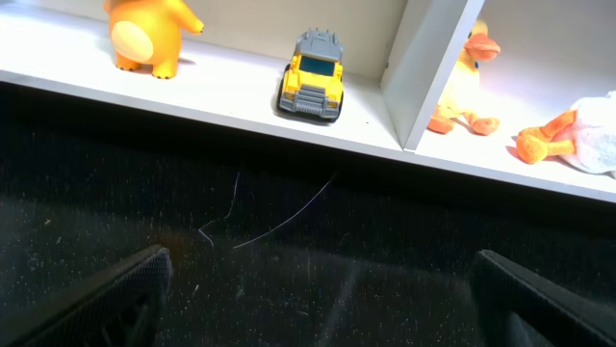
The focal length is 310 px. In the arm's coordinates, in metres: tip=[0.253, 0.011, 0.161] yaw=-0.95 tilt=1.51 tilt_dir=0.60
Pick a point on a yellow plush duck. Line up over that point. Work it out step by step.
Yellow plush duck: pixel (460, 95)
Where the gripper would land: below the picture
Error right in the picture ≈ 0.160 m
Error up in the picture ≈ 0.286 m
Picture right, in the arm's axes = (cos(yaw), sin(yaw)) = (cos(-0.95), sin(-0.95)) = (0.582, -0.813)
Picture up, in the arm's axes = (-sin(yaw), cos(yaw)) = (0.813, 0.582)
Move = error right · picture right + error up · picture up = 0.160 · (0.582, -0.813) + 0.286 · (0.813, 0.582) = (0.326, 0.036) m
Goal = tip + move = (0.253, 0.011) + (0.326, 0.036) = (0.579, 0.047) m
Length of the move = √(0.326² + 0.036²) = 0.328 m
Lined up before the move (within 0.02 m)? 0.328 ≥ 0.02, so no
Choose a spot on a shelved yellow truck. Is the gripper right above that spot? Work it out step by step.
Shelved yellow truck: pixel (311, 93)
Where the gripper would land: below the picture
Error right in the picture ≈ -0.004 m
Error up in the picture ≈ 0.213 m
Picture right, in the arm's axes = (cos(yaw), sin(yaw)) = (cos(-0.95), sin(-0.95)) = (0.582, -0.813)
Picture up, in the arm's axes = (-sin(yaw), cos(yaw)) = (0.813, 0.582)
Move = error right · picture right + error up · picture up = -0.004 · (0.582, -0.813) + 0.213 · (0.813, 0.582) = (0.171, 0.127) m
Goal = tip + move = (0.253, 0.011) + (0.171, 0.127) = (0.424, 0.138) m
Length of the move = √(0.171² + 0.127²) = 0.213 m
Lined up (within 0.02 m)? 0.213 ≥ 0.02, so no
